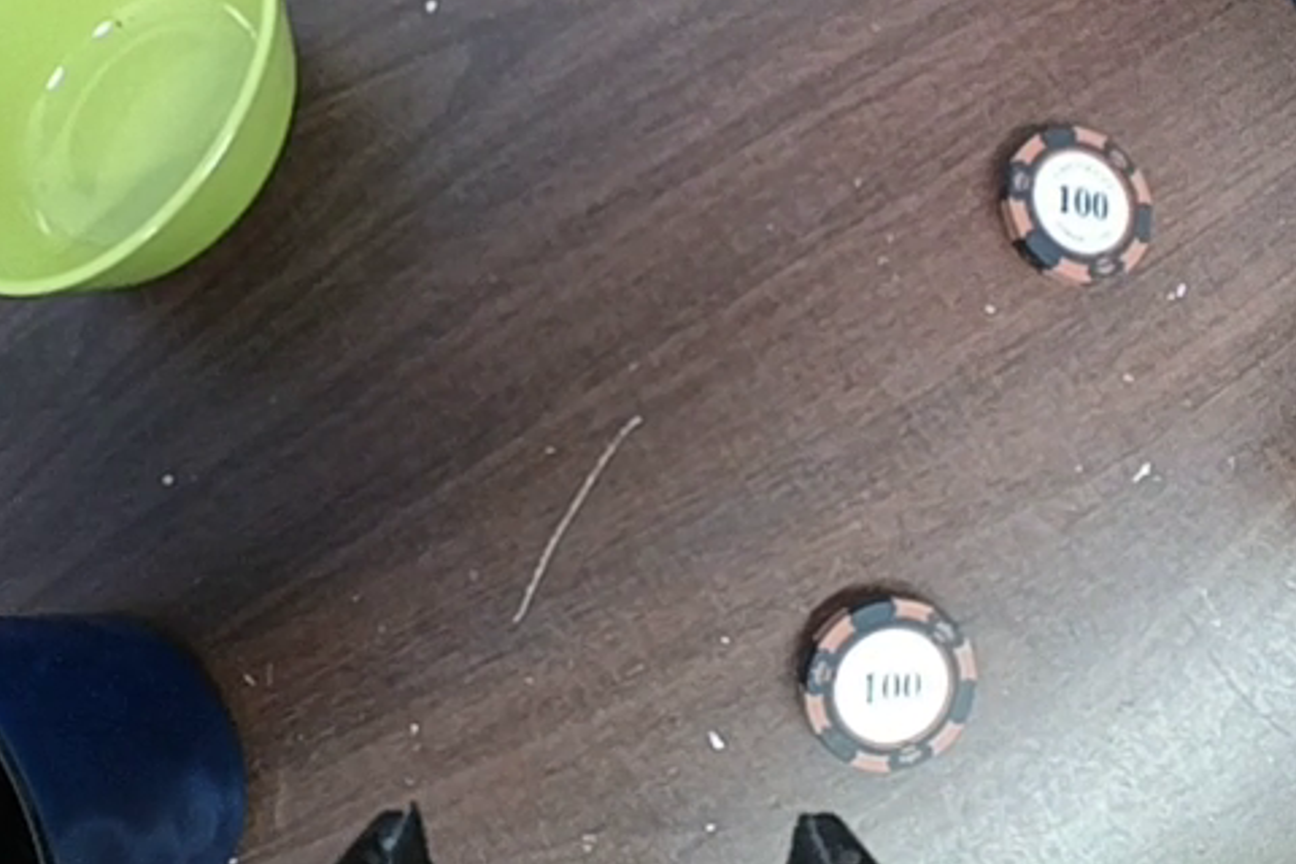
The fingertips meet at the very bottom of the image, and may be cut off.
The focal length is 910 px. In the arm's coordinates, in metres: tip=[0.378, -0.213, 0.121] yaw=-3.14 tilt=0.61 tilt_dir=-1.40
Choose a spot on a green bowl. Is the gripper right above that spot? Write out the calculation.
Green bowl: pixel (106, 79)
Spot straight below the gripper: (661, 701)
Offset right in the picture: about -0.154 m
Offset up in the picture: about 0.161 m
Picture right, in the arm's axes = (cos(yaw), sin(yaw)) = (cos(-3.14), sin(-3.14)) = (-1.000, -0.002)
Picture up, in the arm's axes = (-sin(yaw), cos(yaw)) = (0.002, -1.000)
Move = offset right * picture right + offset up * picture up = -0.154 * (-1.000, -0.002) + 0.161 * (0.002, -1.000) = (0.154, -0.161) m
New position = tip + move = (0.378, -0.213) + (0.154, -0.161) = (0.532, -0.374) m
Distance to move = sqrt(0.154^2 + (-0.161)^2) = 0.223 m
Lined up (within 0.02 m)? 0.223 >= 0.02, so no
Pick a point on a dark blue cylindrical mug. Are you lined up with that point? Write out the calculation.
Dark blue cylindrical mug: pixel (17, 787)
Spot straight below the gripper: (661, 701)
Offset right in the picture: about -0.104 m
Offset up in the picture: about -0.010 m
Picture right, in the arm's axes = (cos(yaw), sin(yaw)) = (cos(-3.14), sin(-3.14)) = (-1.000, -0.002)
Picture up, in the arm's axes = (-sin(yaw), cos(yaw)) = (0.002, -1.000)
Move = offset right * picture right + offset up * picture up = -0.104 * (-1.000, -0.002) + (-0.010) * (0.002, -1.000) = (0.104, 0.010) m
New position = tip + move = (0.378, -0.213) + (0.104, 0.010) = (0.482, -0.203) m
Distance to move = sqrt(0.104^2 + 0.010^2) = 0.104 m
Lined up (within 0.02 m)? 0.104 >= 0.02, so no
